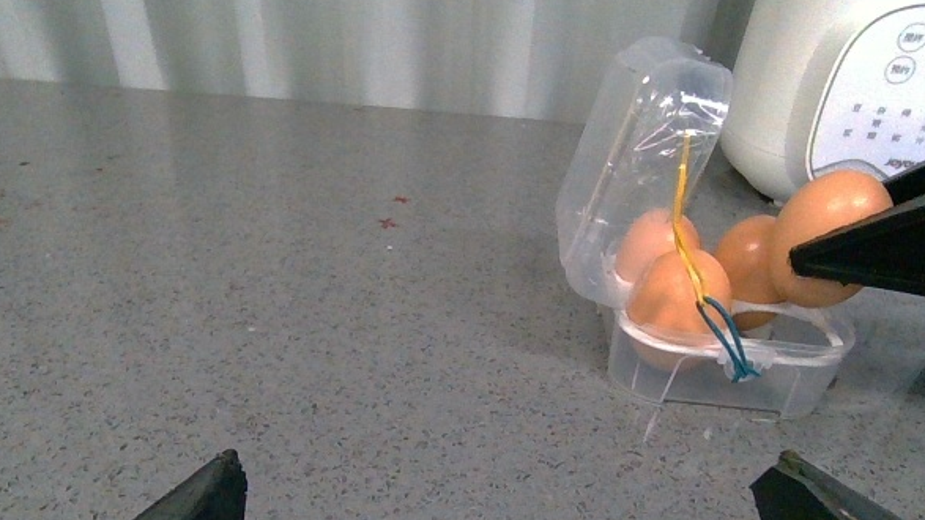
Looking through the gripper camera, what's the vertical distance between the gripper's aim line and the white appliance (cm)? Format: JSON Count up as positive.
=> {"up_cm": 2.5}
Is the egg at (843, 197) on the gripper's right or left side? Format: JSON
=> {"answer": "right"}
how much do we shift the wrist sideways to center the fingers on the white appliance
Give it in cm. Format: JSON Count right as positive.
=> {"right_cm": 25.4}
